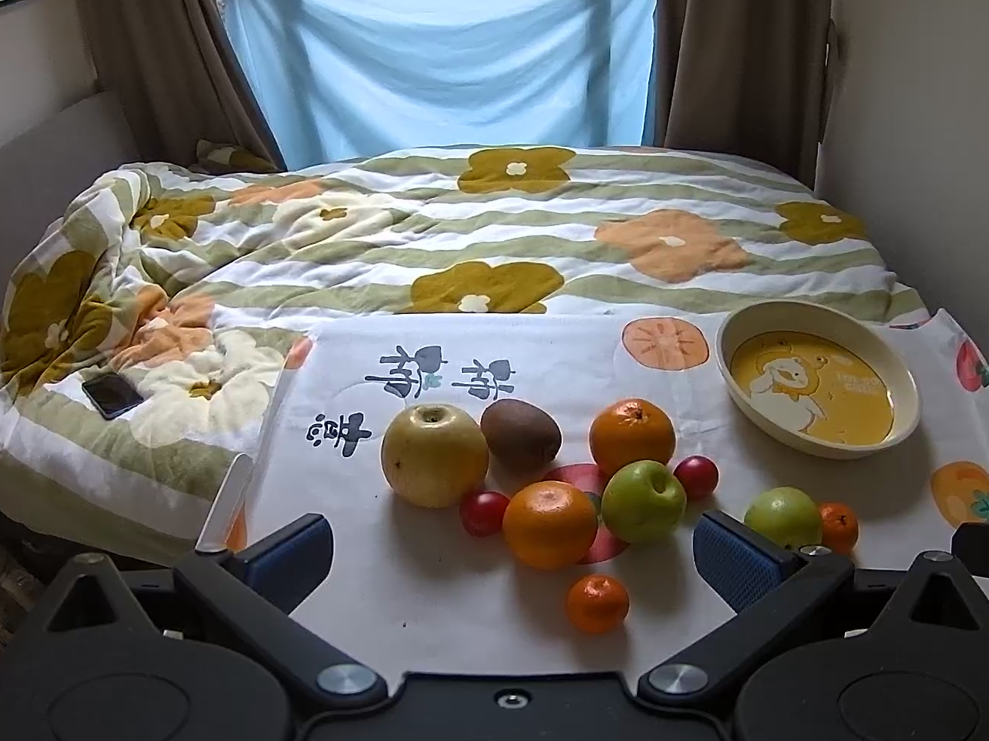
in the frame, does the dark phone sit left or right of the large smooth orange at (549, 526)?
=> left
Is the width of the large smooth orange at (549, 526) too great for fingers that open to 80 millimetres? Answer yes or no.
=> No.
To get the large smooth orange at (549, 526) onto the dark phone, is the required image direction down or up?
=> up
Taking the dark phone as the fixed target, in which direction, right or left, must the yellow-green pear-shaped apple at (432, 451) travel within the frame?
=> left
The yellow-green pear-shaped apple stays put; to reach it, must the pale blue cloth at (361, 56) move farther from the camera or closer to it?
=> closer
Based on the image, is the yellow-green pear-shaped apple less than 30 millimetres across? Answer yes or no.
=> No.
